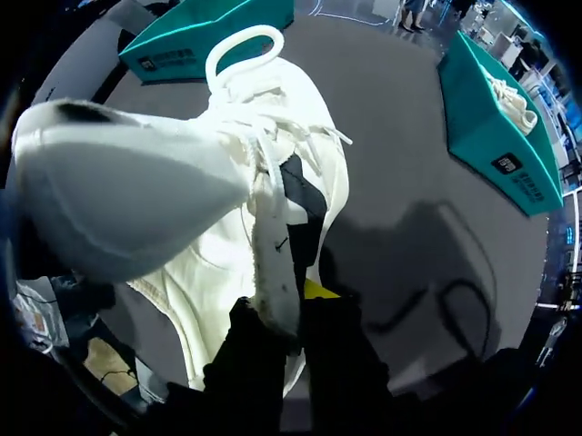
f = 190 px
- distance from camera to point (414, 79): 11 inches
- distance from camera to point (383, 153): 10 inches
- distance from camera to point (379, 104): 11 inches
